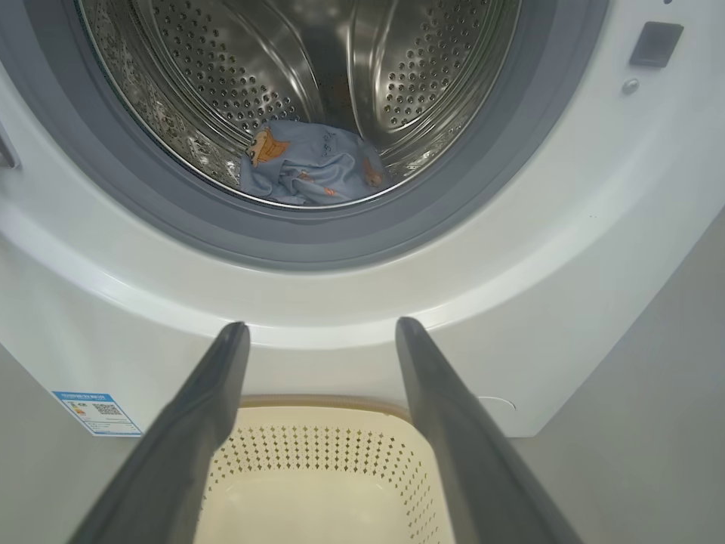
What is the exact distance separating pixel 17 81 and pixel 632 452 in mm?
688

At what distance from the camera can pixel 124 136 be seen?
22.9 centimetres

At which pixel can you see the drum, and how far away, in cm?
(379, 60), 47.1 cm

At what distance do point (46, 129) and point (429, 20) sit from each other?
16.62 inches

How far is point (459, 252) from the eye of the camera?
282 millimetres

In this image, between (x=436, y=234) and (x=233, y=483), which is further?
(x=233, y=483)

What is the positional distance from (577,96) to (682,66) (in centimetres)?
5.3

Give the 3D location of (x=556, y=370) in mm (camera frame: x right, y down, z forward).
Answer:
(187, 95, 367)

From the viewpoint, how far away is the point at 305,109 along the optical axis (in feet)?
1.67

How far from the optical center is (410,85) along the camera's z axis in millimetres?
478

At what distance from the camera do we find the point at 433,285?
30.3 cm

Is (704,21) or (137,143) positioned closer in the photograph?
(704,21)

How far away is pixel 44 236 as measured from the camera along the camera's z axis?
0.24 meters

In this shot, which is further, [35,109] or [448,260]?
[448,260]

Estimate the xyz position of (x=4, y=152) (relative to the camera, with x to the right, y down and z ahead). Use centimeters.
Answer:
(-21.7, -7.3, 19.7)

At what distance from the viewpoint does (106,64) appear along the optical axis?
223 millimetres

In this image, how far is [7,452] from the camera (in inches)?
16.54

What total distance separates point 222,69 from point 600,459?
27.15 inches
